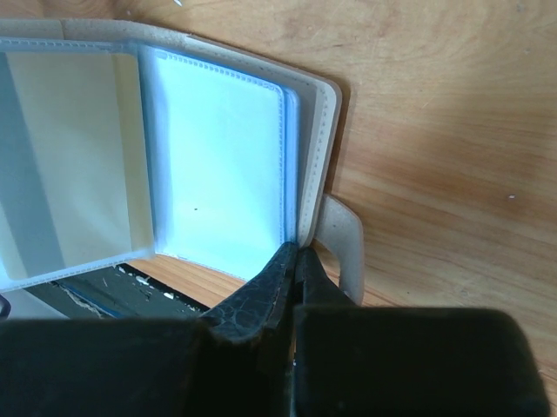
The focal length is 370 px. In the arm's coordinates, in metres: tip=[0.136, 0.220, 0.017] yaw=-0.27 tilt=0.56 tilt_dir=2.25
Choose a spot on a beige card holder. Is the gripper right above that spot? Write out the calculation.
Beige card holder: at (328, 223)
Where the gripper would land: (303, 244)
Error right in the image ≈ 0.012 m
Error up in the image ≈ 0.017 m
Image right, in the arm's axes = (cos(yaw), sin(yaw)) = (cos(-0.27), sin(-0.27)) = (0.964, -0.267)
Image up, in the arm's axes = (-sin(yaw), cos(yaw)) = (0.267, 0.964)
Move = error right × image right + error up × image up = 0.012 × (0.964, -0.267) + 0.017 × (0.267, 0.964) = (0.016, 0.013) m
Target = tip + move = (0.136, 0.220) + (0.016, 0.013) = (0.152, 0.233) m
Distance to move = √(0.016² + 0.013²) = 0.021 m
Lined up (within 0.02 m)? 0.021 ≥ 0.02, so no
